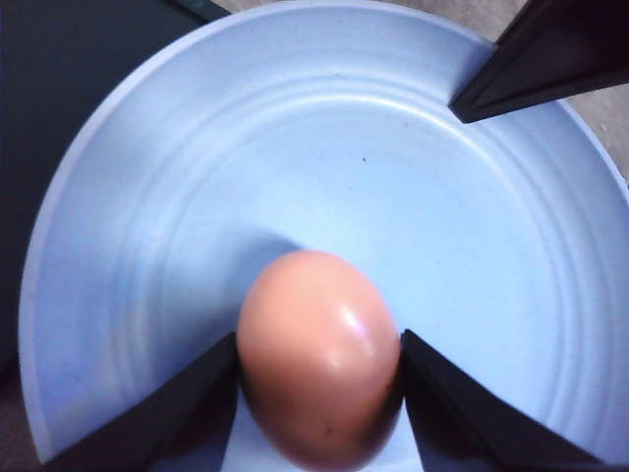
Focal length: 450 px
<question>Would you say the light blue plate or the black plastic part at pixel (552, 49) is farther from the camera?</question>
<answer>the light blue plate</answer>
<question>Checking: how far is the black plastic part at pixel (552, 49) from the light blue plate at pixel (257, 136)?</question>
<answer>10.1 cm</answer>
